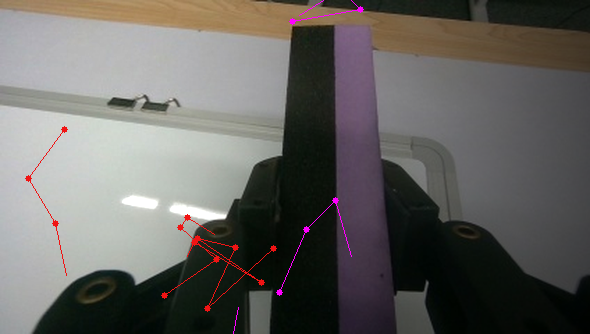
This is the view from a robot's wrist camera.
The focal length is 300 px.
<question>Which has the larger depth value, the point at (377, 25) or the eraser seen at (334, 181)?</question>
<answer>The point at (377, 25).</answer>
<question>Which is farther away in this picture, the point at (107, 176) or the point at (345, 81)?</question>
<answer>The point at (107, 176) is the more distant one.</answer>
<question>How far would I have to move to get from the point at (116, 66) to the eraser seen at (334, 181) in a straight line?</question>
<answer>They're about 24.9 cm apart.</answer>
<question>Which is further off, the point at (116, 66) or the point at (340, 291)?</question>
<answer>The point at (116, 66) is further.</answer>
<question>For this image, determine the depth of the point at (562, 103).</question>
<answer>22.8 cm or so.</answer>
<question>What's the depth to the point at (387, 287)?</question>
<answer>Roughly 7.4 cm.</answer>
